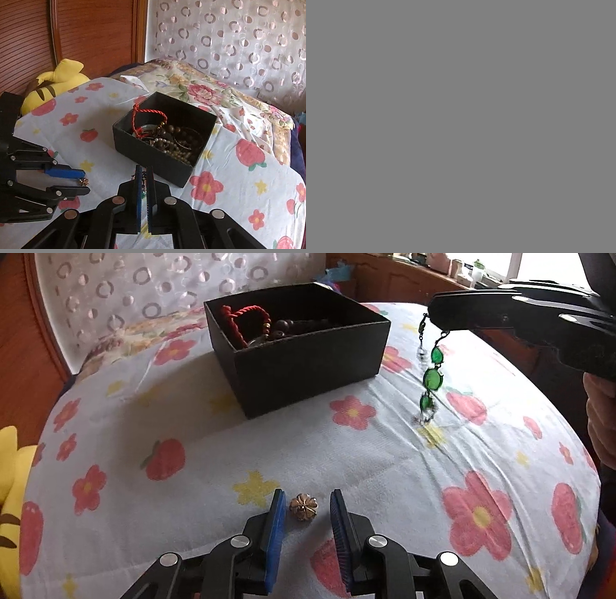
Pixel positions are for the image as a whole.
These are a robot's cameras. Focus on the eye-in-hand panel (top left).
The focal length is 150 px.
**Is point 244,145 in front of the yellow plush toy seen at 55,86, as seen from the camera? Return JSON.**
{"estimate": true}

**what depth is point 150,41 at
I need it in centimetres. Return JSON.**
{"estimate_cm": 210.1}

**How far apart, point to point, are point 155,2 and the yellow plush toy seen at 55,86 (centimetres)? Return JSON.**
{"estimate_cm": 196.5}

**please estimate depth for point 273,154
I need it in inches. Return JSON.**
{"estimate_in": 22.2}

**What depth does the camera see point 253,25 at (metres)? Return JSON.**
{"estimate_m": 1.212}

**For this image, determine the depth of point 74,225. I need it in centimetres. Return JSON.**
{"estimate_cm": 5.3}

